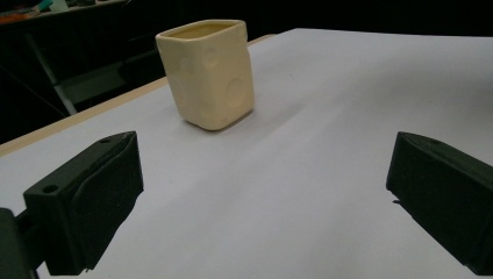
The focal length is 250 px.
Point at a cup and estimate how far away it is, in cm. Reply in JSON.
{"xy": [202, 49], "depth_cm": 24.7}
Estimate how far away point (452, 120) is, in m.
0.274
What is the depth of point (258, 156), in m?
0.262
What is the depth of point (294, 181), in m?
0.227
